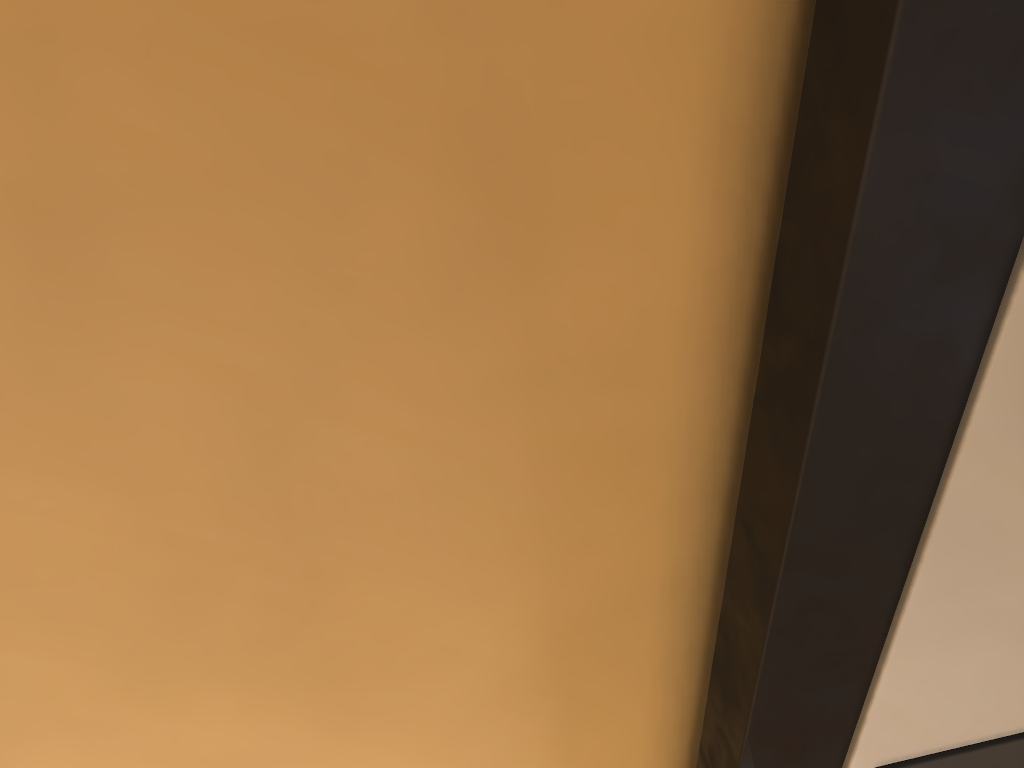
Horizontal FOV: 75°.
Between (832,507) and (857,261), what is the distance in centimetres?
13.0

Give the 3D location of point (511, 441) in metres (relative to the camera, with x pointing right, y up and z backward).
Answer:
(0.000, -0.031, -0.360)

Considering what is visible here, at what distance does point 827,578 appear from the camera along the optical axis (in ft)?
1.174

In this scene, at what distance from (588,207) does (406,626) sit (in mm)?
273

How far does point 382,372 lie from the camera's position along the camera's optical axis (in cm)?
32.6

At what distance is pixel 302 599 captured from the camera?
1.266 feet

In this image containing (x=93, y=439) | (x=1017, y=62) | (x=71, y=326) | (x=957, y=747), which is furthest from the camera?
(x=957, y=747)

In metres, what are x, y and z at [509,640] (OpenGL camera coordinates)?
(-0.002, -0.167, -0.436)

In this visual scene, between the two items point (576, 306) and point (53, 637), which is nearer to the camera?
point (576, 306)

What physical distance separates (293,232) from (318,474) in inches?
5.02

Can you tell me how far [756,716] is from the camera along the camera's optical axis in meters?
0.410

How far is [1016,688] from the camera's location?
0.444m

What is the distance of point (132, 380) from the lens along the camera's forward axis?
0.997ft

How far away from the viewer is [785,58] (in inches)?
11.41

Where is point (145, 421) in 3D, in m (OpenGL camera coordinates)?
(-0.173, -0.018, -0.315)

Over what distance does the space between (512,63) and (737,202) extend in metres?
0.125

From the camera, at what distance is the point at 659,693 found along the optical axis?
496mm

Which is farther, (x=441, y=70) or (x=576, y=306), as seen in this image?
(x=576, y=306)

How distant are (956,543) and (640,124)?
0.906 ft

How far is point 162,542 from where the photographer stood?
34.9cm

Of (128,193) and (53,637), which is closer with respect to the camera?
(128,193)

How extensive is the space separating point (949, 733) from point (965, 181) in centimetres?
39.4

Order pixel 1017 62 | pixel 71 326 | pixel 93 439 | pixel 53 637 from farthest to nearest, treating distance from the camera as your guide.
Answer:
1. pixel 53 637
2. pixel 93 439
3. pixel 71 326
4. pixel 1017 62
